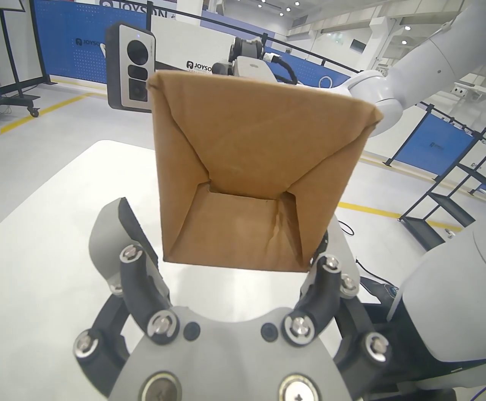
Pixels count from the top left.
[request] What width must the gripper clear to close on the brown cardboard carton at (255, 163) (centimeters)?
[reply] It measures about 8.5 cm.
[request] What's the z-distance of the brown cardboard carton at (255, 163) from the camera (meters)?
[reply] Close to 0.082 m.
